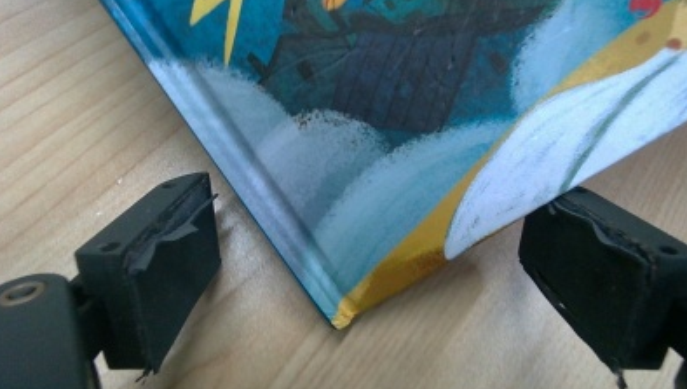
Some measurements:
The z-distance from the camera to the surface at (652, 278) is 6.2 centimeters.
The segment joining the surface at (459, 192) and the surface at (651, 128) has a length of 4.4 centimeters.
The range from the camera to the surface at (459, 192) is 9.2 centimeters.
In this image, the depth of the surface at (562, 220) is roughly 7.9 centimeters.
